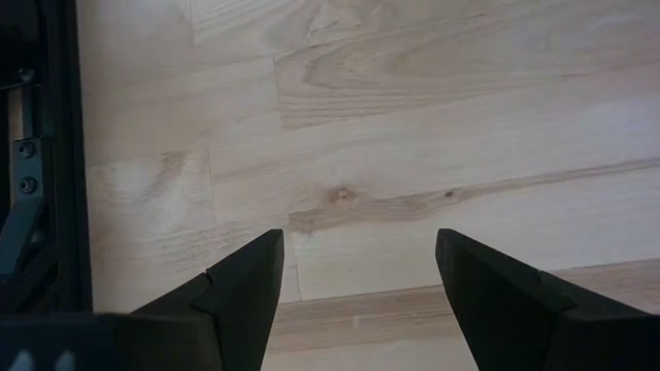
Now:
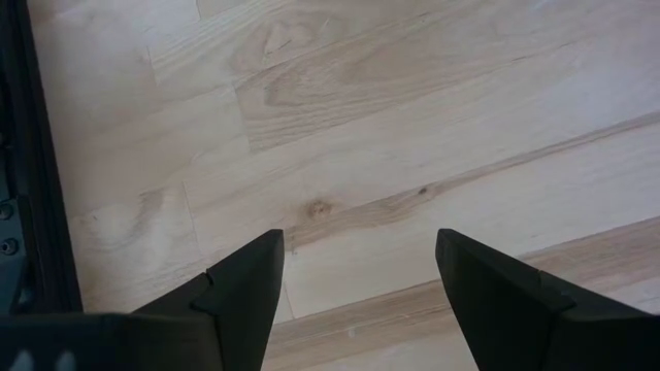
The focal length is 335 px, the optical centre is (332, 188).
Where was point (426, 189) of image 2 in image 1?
[453, 192]
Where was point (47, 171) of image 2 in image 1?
[73, 116]
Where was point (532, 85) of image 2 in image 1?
[577, 104]
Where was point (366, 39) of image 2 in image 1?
[416, 32]
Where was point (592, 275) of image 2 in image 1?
hidden
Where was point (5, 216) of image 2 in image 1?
[27, 155]
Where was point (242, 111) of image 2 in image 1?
[278, 86]
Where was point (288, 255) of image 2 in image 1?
[304, 236]
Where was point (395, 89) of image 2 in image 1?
[437, 87]
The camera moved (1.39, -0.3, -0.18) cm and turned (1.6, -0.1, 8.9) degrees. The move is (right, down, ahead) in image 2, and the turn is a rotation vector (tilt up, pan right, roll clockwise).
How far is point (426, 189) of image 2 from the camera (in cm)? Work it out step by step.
Match in image 1: (453, 192)
Lens distortion: small
Without the rotation = (453, 192) rotated by (-1.6, 0.1, -8.9) degrees = (454, 182)
Disparity in x = 454 − 426 = 28 px
Pixels from centre = 454 − 332 = 122 px
Depth = (focal length × move right − pixels from centre × move ahead) / disparity = (335 × 1.39 − 122 × (-0.18)) / 28 = (465.65 − (-21.96)) / 28 = 487.61 / 28 = 17.4 cm
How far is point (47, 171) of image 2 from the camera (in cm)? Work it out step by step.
Match in image 1: (73, 116)
Lens distortion: small
Without the rotation = (73, 116) rotated by (-1.6, 0.1, -8.9) degrees = (68, 166)
Disparity in x = 68 − 47 = 21 px
Pixels from centre = 68 − 332 = -264 px
Depth = (focal length × move right − pixels from centre × move ahead) / disparity = (335 × 1.39 − (-264) × (-0.18)) / 21 = (465.65 − 47.52) / 21 = 418.13 / 21 = 19.9 cm
